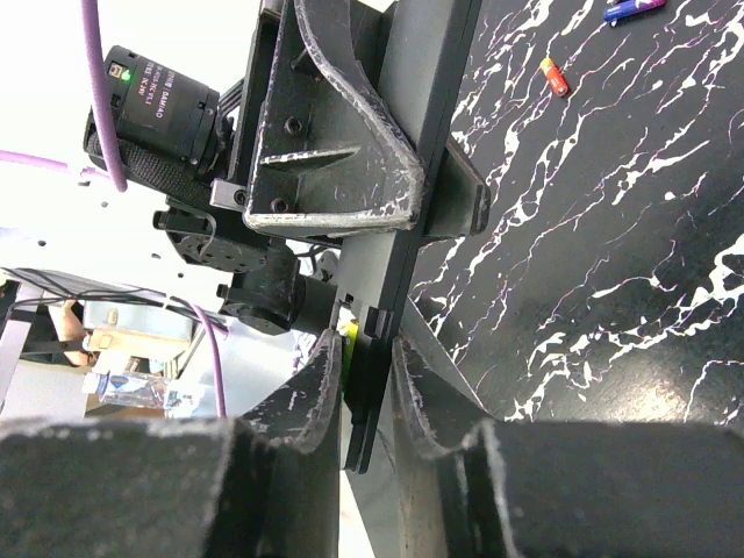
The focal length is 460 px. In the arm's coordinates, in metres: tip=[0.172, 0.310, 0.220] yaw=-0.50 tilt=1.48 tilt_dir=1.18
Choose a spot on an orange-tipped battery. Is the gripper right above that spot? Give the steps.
Orange-tipped battery: pixel (549, 66)
Going straight down, the gripper lands at: (644, 437)
Gap right in the image ~ 0.026 m (as if seen from straight overhead; perspective puts the point's pixel left of the landing spot)
Gap up in the image ~ 0.306 m
Image right, in the arm's axes = (cos(yaw), sin(yaw)) = (cos(-0.50), sin(-0.50)) = (0.878, -0.479)
Image up, in the arm's axes = (-sin(yaw), cos(yaw)) = (0.479, 0.878)
Move = gap right * image right + gap up * image up = 0.026 * (0.878, -0.479) + 0.306 * (0.479, 0.878) = (0.169, 0.256) m
Target = tip + move = (0.172, 0.310) + (0.169, 0.256) = (0.341, 0.566) m
Distance to move = sqrt(0.169**2 + 0.256**2) = 0.307 m
Lined up (within 0.02 m)? 0.307 >= 0.02, so no
